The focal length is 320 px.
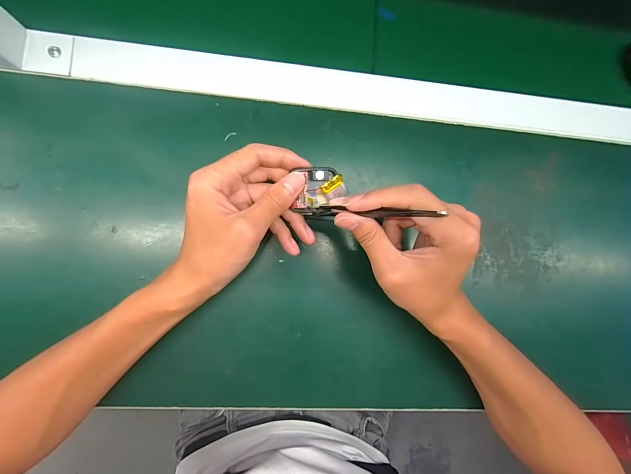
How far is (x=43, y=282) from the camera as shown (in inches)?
11.64

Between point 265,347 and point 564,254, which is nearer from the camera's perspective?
point 265,347

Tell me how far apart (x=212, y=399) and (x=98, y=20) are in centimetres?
79.5

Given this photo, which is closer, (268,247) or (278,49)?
(268,247)

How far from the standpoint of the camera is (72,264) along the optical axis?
0.299m

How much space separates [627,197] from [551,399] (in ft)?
0.847

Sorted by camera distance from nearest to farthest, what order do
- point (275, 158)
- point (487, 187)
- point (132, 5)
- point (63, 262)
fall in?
point (275, 158) < point (63, 262) < point (487, 187) < point (132, 5)

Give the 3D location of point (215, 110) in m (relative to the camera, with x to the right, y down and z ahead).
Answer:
(-0.098, -0.124, 0.316)

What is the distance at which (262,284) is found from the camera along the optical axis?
31.7cm

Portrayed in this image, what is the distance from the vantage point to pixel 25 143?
0.299 metres

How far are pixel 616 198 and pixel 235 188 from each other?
1.408 feet

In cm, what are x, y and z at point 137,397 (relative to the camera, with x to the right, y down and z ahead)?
(-16.0, 14.4, 29.0)

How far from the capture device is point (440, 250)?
0.230 m

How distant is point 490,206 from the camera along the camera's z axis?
34.6 centimetres

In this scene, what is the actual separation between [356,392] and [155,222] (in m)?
0.256

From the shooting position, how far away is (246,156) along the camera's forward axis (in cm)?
25.1

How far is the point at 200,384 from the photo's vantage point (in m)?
0.305

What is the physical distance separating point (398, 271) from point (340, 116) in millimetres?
177

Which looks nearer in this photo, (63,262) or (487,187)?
(63,262)

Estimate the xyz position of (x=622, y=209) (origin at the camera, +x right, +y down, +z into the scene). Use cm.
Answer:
(35.5, -3.2, 37.4)

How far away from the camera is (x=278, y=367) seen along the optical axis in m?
0.313

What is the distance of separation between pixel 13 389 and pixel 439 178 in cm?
40.9

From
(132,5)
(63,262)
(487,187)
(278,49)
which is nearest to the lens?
(63,262)
